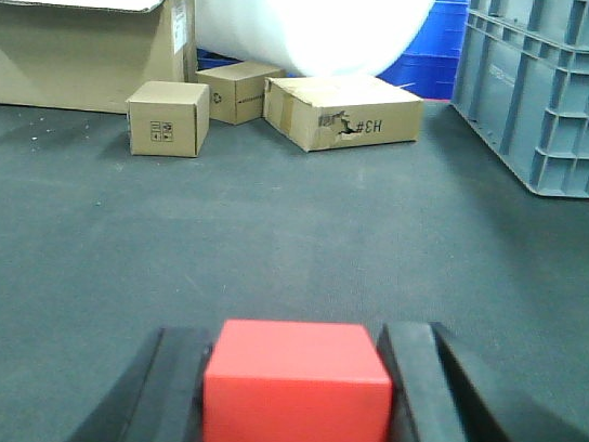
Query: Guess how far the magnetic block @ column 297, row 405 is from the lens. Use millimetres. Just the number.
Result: 93
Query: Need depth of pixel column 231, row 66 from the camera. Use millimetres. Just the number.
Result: 1154
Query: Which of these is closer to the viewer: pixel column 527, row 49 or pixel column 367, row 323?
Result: pixel column 367, row 323
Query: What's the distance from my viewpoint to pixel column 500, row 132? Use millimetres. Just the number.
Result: 976
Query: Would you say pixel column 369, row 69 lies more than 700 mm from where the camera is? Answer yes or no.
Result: Yes.
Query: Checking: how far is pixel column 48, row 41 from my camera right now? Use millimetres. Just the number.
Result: 1067
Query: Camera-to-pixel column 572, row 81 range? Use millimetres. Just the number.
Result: 745
